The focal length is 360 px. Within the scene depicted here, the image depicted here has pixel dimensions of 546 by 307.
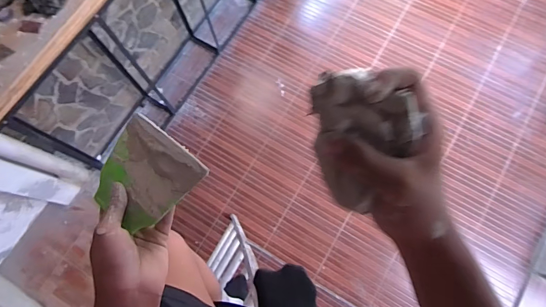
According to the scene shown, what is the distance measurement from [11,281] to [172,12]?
2137mm

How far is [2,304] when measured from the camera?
2053 mm

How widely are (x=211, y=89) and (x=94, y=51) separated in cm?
85.2

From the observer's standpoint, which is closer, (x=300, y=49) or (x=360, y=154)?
(x=360, y=154)

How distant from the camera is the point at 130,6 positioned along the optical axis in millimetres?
2304

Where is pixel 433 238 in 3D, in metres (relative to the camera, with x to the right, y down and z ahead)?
(0.112, 0.059, 0.249)

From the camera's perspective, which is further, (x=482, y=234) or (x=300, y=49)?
(x=300, y=49)

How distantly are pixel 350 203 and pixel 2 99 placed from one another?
1.749m

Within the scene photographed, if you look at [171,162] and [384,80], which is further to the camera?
[171,162]

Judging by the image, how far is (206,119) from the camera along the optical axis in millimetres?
2713

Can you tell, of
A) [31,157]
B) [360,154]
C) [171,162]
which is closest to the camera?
[360,154]

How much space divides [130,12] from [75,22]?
0.809 metres

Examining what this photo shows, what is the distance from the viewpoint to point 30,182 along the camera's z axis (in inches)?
83.58

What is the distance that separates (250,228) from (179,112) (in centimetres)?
104.9

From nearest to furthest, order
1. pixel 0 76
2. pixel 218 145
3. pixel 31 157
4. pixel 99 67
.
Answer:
pixel 0 76, pixel 31 157, pixel 99 67, pixel 218 145

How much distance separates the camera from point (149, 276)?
0.347m

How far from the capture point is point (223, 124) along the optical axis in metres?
2.691

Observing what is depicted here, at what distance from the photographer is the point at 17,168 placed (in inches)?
79.80

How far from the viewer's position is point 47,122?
2.162 m

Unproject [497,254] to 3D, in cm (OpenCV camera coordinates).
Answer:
(153.6, 69.1, 243.5)

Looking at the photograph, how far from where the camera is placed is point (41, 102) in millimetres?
2069

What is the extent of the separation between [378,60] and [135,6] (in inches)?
69.28

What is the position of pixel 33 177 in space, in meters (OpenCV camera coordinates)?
(-1.429, 0.143, 2.122)
